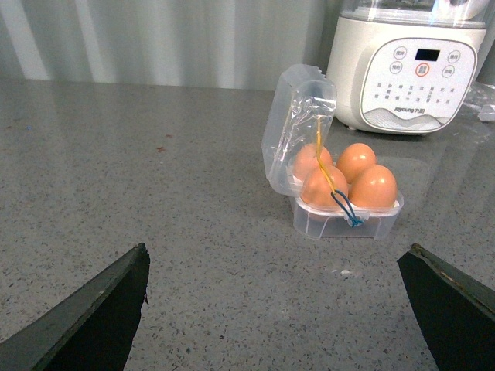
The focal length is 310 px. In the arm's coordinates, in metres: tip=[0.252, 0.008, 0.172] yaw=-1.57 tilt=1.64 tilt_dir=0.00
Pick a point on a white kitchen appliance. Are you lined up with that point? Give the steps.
White kitchen appliance: at (401, 69)
Spot straight below the gripper: below the image
Gap right in the image ≈ 0.207 m
Gap up in the image ≈ 0.374 m
Image right, in the arm's axes = (cos(yaw), sin(yaw)) = (cos(-1.57), sin(-1.57)) = (0.001, -1.000)
Image up, in the arm's axes = (-sin(yaw), cos(yaw)) = (1.000, 0.001)
Move = gap right × image right + gap up × image up = 0.207 × (0.001, -1.000) + 0.374 × (1.000, 0.001) = (0.374, -0.207) m
Target = tip + move = (0.252, 0.008) + (0.374, -0.207) = (0.626, -0.199) m
Length of the move = √(0.374² + (-0.207)²) = 0.427 m
Lined up (within 0.02 m)? 0.427 ≥ 0.02, so no
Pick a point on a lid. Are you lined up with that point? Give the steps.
Lid: at (305, 100)
Spot straight below the gripper: below the image
Gap right in the image ≈ 0.033 m
Gap up in the image ≈ 0.143 m
Image right, in the arm's axes = (cos(yaw), sin(yaw)) = (cos(-1.57), sin(-1.57)) = (0.001, -1.000)
Image up, in the arm's axes = (-sin(yaw), cos(yaw)) = (1.000, 0.001)
Move = gap right × image right + gap up × image up = 0.033 × (0.001, -1.000) + 0.143 × (1.000, 0.001) = (0.143, -0.033) m
Target = tip + move = (0.252, 0.008) + (0.143, -0.033) = (0.395, -0.025) m
Length of the move = √(0.143² + (-0.033)²) = 0.147 m
Lined up (within 0.02 m)? 0.147 ≥ 0.02, so no
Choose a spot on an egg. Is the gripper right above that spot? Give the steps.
Egg: at (373, 189)
Spot straight below the gripper: below the image
Gap right in the image ≈ 0.103 m
Gap up in the image ≈ 0.156 m
Image right, in the arm's axes = (cos(yaw), sin(yaw)) = (cos(-1.57), sin(-1.57)) = (0.001, -1.000)
Image up, in the arm's axes = (-sin(yaw), cos(yaw)) = (1.000, 0.001)
Move = gap right × image right + gap up × image up = 0.103 × (0.001, -1.000) + 0.156 × (1.000, 0.001) = (0.156, -0.103) m
Target = tip + move = (0.252, 0.008) + (0.156, -0.103) = (0.408, -0.095) m
Length of the move = √(0.156² + (-0.103)²) = 0.187 m
Lined up (within 0.02 m)? 0.187 ≥ 0.02, so no
